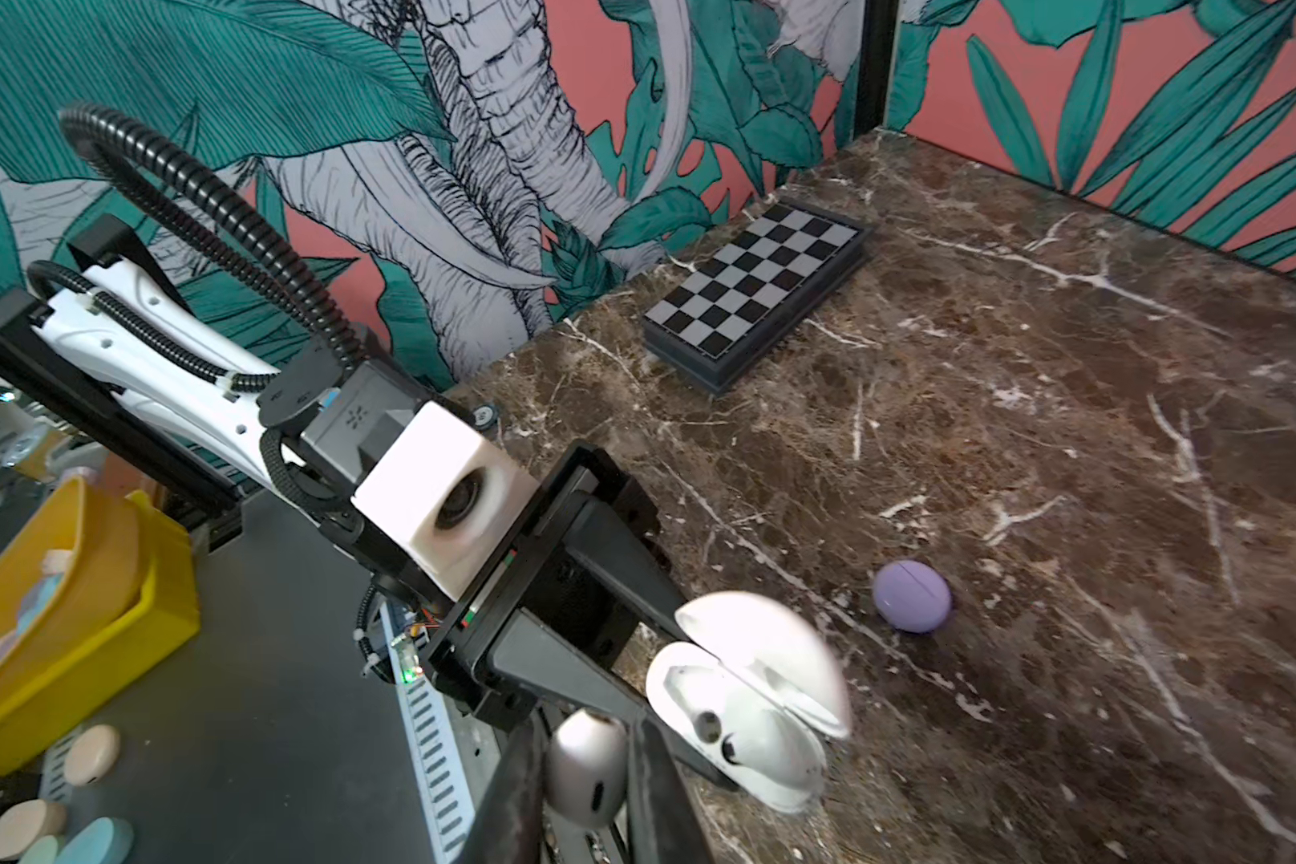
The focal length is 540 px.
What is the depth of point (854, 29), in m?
0.70
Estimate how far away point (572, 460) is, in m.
0.22
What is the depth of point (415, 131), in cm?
55.2
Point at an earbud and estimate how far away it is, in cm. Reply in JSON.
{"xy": [588, 750], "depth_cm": 8.2}
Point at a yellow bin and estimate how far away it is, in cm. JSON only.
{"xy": [123, 613], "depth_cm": 52.9}
